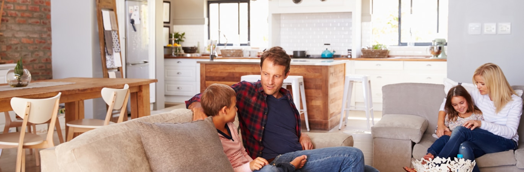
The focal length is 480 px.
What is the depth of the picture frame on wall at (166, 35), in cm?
875.8
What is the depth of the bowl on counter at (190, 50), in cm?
878.1
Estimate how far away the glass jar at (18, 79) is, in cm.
372.2
